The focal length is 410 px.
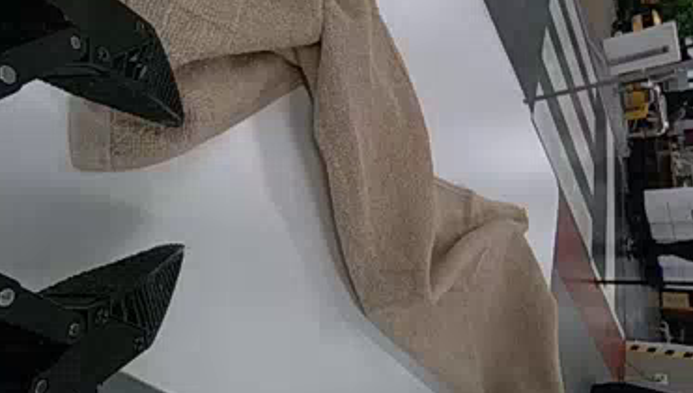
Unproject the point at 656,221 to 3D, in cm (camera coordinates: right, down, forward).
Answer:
(518.4, 41.9, 699.0)

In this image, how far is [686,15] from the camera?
7.795 metres

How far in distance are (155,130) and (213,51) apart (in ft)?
0.160

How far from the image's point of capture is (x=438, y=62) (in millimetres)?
464

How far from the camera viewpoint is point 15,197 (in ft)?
0.510

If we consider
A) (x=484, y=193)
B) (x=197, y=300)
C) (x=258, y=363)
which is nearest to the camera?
(x=197, y=300)

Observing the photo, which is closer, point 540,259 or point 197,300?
point 197,300

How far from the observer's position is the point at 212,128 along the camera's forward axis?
221mm

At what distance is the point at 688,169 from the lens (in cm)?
827.3

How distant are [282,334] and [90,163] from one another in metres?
0.148

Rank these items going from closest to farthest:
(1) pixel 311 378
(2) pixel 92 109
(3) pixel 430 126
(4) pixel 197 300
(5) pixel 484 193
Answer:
(2) pixel 92 109 < (4) pixel 197 300 < (1) pixel 311 378 < (3) pixel 430 126 < (5) pixel 484 193

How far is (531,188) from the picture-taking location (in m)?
0.680

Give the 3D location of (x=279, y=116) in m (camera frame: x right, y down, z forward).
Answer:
(-0.045, -0.053, 0.269)

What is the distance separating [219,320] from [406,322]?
169mm

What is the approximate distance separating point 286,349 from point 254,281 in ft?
0.163

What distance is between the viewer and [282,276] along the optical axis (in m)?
0.259

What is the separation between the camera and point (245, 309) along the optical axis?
0.234 meters

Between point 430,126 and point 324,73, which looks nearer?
point 324,73

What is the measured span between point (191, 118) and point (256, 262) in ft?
0.304

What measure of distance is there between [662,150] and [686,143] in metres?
1.106

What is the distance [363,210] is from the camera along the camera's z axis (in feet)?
0.925

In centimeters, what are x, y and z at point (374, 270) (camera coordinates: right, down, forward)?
(2.0, 5.4, 29.7)

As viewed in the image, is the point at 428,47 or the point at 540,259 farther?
the point at 540,259
